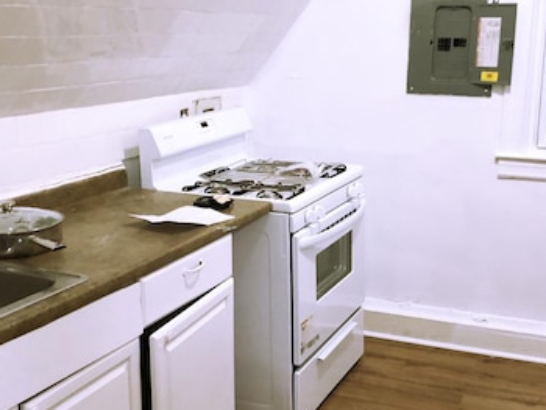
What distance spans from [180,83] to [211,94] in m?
0.33

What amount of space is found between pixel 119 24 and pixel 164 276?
0.91m

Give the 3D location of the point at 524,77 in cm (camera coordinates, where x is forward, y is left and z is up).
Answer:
(362, -110, 56)

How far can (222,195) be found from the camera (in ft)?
9.72

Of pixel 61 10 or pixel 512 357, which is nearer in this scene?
pixel 61 10

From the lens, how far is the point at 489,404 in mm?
3375

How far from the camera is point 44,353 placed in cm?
187

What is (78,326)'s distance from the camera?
1.97 metres

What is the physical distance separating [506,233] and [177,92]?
1.60 metres

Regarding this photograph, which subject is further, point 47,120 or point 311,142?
point 311,142

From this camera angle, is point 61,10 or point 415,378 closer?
point 61,10

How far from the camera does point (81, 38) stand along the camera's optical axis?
2631 millimetres

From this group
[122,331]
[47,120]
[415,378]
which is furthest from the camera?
[415,378]

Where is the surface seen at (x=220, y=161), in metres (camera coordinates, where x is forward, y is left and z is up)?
(3.62, 0.23, 0.19)

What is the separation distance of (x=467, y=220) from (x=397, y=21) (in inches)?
38.1

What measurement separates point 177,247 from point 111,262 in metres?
0.22

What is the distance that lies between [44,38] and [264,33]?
1.51 m

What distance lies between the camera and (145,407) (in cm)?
235

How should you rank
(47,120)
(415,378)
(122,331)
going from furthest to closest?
1. (415,378)
2. (47,120)
3. (122,331)

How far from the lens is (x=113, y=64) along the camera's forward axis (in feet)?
9.56

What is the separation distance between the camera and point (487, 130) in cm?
371

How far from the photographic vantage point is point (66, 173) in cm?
293

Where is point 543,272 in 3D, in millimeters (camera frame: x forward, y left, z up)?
(3723, -1223, -303)
